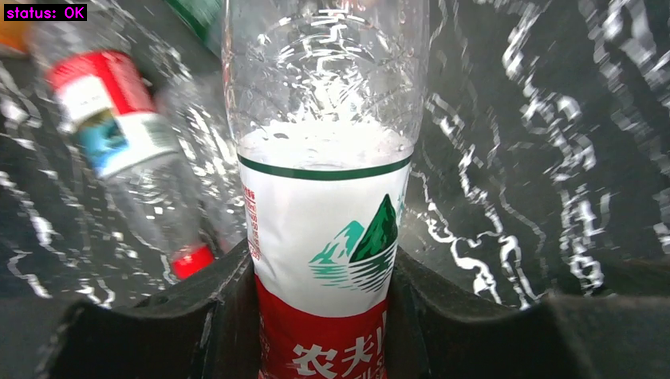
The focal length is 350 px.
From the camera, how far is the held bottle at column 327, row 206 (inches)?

3

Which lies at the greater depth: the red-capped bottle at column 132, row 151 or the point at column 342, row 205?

red-capped bottle at column 132, row 151

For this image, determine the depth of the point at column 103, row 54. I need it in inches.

10

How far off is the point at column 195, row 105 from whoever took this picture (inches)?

12

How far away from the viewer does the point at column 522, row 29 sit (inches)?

13

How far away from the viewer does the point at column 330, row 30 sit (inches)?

3

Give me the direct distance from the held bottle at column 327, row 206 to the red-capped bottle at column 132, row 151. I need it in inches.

9

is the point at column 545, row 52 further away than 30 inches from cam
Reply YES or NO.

NO

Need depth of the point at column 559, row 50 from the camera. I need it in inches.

13

